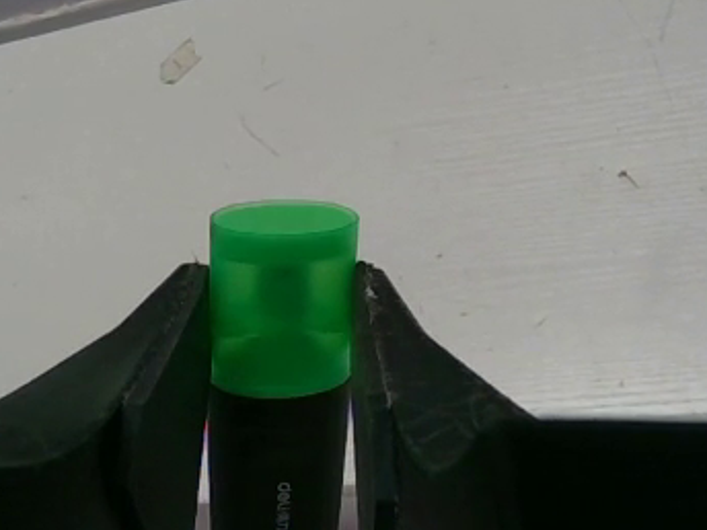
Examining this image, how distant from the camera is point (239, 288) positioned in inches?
5.28

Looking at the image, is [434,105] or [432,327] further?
[434,105]

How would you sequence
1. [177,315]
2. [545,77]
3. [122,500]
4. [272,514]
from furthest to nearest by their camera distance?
[545,77], [272,514], [177,315], [122,500]

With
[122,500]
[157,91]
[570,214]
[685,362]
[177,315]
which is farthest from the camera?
[157,91]

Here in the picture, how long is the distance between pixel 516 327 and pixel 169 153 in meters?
0.219

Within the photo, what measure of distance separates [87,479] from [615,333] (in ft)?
0.984

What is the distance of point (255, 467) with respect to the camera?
142mm

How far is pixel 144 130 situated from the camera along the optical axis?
462 mm

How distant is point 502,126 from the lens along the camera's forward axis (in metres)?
0.389

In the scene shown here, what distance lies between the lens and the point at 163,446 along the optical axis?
94 mm

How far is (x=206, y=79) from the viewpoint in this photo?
0.461m

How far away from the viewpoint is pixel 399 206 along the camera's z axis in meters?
0.390

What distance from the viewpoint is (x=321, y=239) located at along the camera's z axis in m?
0.133

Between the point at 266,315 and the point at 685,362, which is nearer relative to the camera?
the point at 266,315

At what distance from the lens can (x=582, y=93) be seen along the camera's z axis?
38.1 cm

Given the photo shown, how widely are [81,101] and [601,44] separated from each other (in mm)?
306

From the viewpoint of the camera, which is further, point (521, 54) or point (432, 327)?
point (521, 54)

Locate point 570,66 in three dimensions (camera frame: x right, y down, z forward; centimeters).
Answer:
(10.5, -9.6, 38.9)

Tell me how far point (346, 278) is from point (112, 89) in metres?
0.391

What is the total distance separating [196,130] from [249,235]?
0.333 m

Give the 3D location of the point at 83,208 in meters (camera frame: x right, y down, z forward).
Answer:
(-0.155, -0.032, 0.454)

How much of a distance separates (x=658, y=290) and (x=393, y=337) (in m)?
0.258

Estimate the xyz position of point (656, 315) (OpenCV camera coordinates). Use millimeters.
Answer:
(122, 20, 334)
